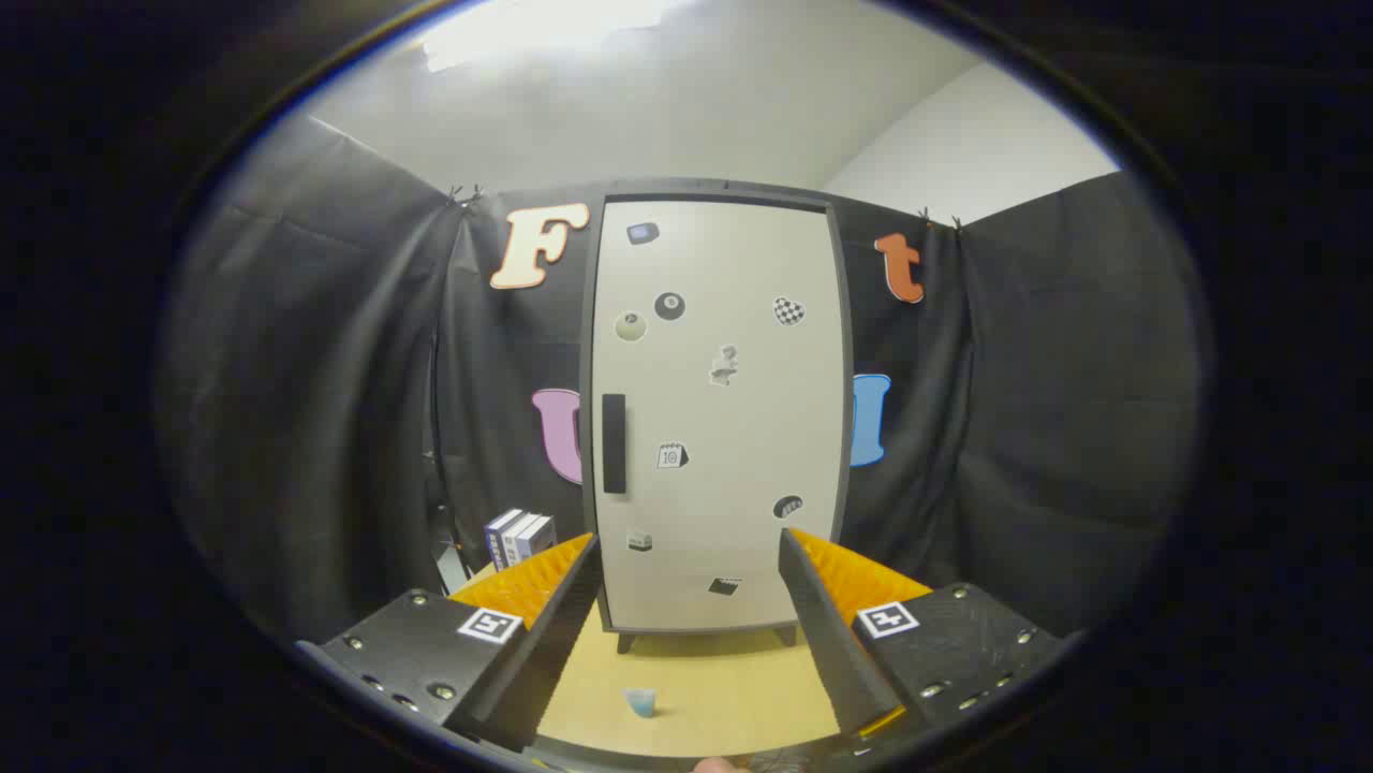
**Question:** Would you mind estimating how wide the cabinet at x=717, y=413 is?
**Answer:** 13.4in.

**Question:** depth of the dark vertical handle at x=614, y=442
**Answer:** 16.4in.

